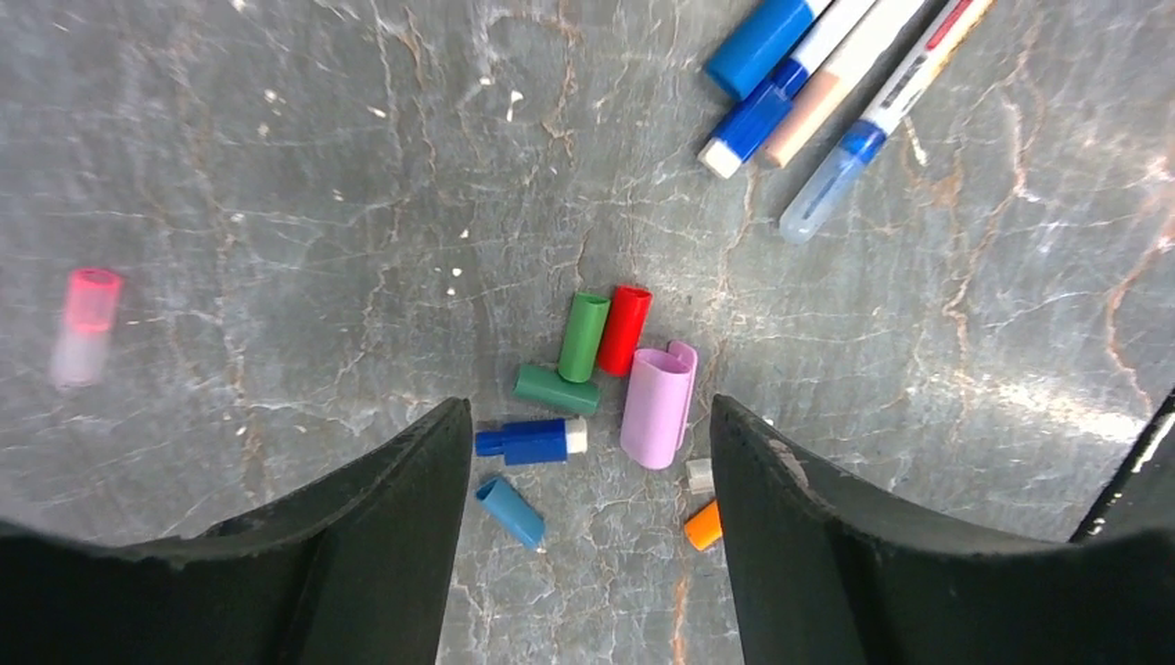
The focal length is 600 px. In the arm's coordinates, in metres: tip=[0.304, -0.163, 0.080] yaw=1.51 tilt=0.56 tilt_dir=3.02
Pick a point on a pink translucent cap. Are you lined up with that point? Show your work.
Pink translucent cap: pixel (96, 284)
Spot straight below the gripper: (584, 331)
Gap right in the picture ≈ -0.156 m
Gap up in the picture ≈ 0.021 m
Picture right, in the arm's axes = (cos(yaw), sin(yaw)) = (cos(1.51), sin(1.51)) = (0.061, 0.998)
Picture up, in the arm's axes = (-sin(yaw), cos(yaw)) = (-0.998, 0.061)
Move = gap right · picture right + gap up · picture up = -0.156 · (0.061, 0.998) + 0.021 · (-0.998, 0.061) = (-0.030, -0.154) m
Goal = tip + move = (0.304, -0.163) + (-0.030, -0.154) = (0.274, -0.317) m
Distance to move = √((-0.030)² + (-0.154)²) = 0.157 m
Lined up (within 0.02 m)? 0.157 ≥ 0.02, so no
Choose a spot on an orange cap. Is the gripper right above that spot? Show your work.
Orange cap: pixel (703, 527)
Spot straight below the gripper: (584, 331)
Gap right in the picture ≈ 0.046 m
Gap up in the picture ≈ -0.087 m
Picture right, in the arm's axes = (cos(yaw), sin(yaw)) = (cos(1.51), sin(1.51)) = (0.061, 0.998)
Picture up, in the arm's axes = (-sin(yaw), cos(yaw)) = (-0.998, 0.061)
Move = gap right · picture right + gap up · picture up = 0.046 · (0.061, 0.998) + (-0.087) · (-0.998, 0.061) = (0.090, 0.041) m
Goal = tip + move = (0.304, -0.163) + (0.090, 0.041) = (0.394, -0.122) m
Distance to move = √(0.090² + 0.041²) = 0.099 m
Lined up (within 0.02 m)? 0.099 ≥ 0.02, so no
